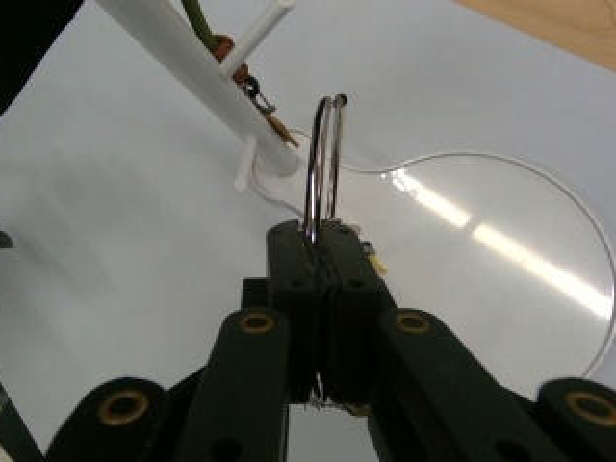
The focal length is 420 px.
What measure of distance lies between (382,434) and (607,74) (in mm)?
302

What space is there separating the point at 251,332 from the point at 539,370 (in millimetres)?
240

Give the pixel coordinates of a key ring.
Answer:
(324, 164)

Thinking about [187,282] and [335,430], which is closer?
[335,430]

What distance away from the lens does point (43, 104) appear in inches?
16.86

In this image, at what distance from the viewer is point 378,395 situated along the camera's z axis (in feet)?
0.252

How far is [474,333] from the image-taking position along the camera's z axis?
265 mm

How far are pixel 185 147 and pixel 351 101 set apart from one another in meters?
0.149

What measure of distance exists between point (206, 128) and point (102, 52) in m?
0.165

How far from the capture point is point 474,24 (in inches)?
12.22

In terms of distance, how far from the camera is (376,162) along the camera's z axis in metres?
0.311

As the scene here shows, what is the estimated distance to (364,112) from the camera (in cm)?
32.2

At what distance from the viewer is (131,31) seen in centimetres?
15.4

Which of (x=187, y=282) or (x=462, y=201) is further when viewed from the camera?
(x=187, y=282)

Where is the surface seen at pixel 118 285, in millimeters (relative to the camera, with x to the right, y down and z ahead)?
(-169, 49, 359)

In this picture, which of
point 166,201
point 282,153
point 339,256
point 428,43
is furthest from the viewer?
point 166,201

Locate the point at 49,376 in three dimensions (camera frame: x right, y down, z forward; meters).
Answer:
(-0.237, 0.134, 0.363)

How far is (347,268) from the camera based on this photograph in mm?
88
